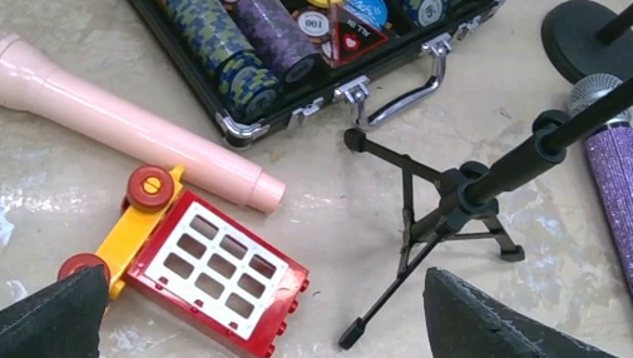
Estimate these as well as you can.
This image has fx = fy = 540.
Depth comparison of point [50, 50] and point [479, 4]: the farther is point [479, 4].
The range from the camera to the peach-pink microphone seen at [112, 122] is 34.9 cm.
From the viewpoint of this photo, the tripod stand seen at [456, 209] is 32.4 cm away.
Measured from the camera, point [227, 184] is 36.1 cm away.
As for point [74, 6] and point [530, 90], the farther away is point [530, 90].
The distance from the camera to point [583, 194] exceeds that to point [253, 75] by 10.2 cm.
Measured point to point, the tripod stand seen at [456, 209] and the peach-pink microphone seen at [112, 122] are 22.6 cm apart.
